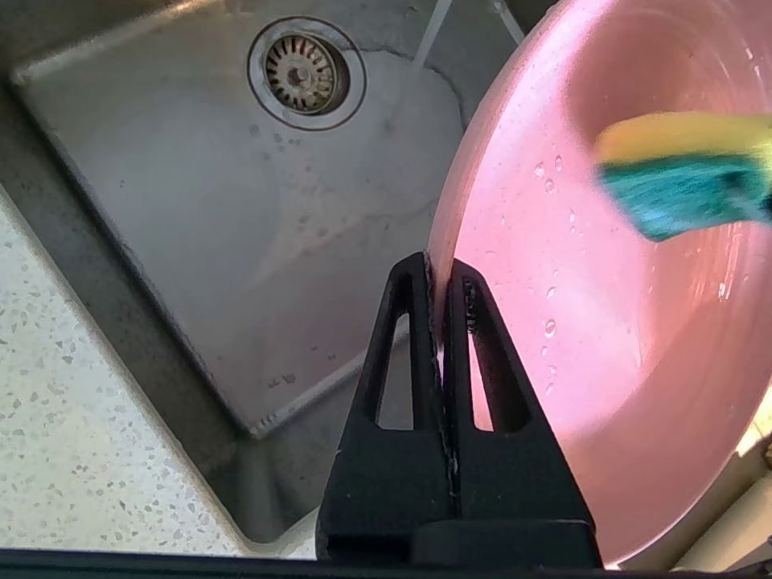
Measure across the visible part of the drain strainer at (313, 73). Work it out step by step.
True size ≈ 11.8 cm
Edges: (248, 73), (364, 73)
Apparent size = 364 - 248 = 116 px
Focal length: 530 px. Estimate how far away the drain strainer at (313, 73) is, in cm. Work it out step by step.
Distance = focal length × true size / apparent size = 530 × 11.8 / 116 = 53.9 cm
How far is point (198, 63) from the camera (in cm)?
50.6
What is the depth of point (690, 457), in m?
0.20
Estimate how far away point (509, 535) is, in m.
0.07
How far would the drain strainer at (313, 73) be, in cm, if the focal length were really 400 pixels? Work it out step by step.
Distance = focal length × true size / apparent size = 400 × 11.8 / 116 = 40.7 cm
